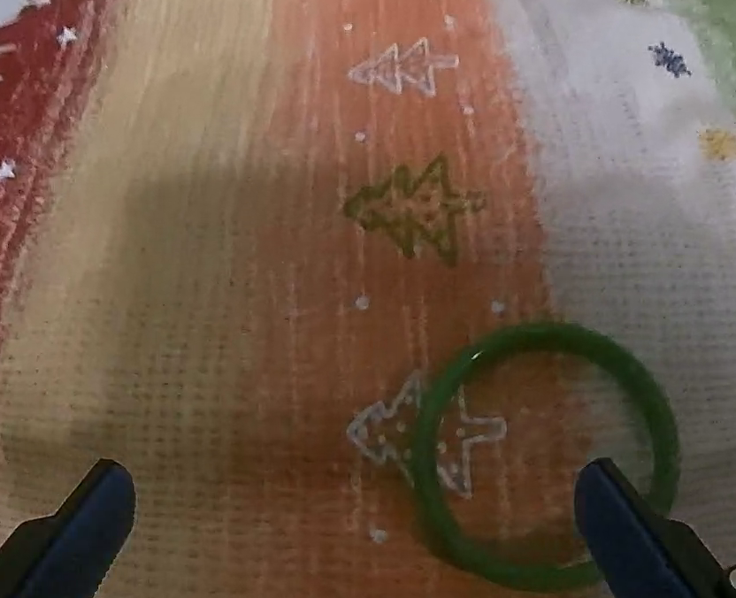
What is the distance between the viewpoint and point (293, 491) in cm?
13.2

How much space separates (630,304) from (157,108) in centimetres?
18.6

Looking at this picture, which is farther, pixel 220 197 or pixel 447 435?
pixel 220 197

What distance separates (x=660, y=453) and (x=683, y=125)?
13.7 cm

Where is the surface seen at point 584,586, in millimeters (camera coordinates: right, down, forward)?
(56, 74, 118)

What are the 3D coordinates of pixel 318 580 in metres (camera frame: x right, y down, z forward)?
(-0.012, 0.069, 0.121)

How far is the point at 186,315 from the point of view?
15.5 cm

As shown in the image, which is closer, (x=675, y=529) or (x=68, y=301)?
(x=675, y=529)

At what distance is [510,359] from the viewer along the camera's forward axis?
14.7cm

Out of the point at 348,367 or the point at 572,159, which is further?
the point at 572,159

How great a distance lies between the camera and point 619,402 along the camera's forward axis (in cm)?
14.1

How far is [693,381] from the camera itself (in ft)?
0.468

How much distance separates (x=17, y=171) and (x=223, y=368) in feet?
0.431

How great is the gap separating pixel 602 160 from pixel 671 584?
0.152m

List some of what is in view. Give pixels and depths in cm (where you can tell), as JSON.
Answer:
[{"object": "striped cloth", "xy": [256, 280], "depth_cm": 15.9}, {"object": "green bangle", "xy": [543, 456]}]

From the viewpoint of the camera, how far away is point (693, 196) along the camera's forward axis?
0.568ft

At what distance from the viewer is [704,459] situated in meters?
0.132

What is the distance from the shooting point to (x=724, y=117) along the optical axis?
195 millimetres
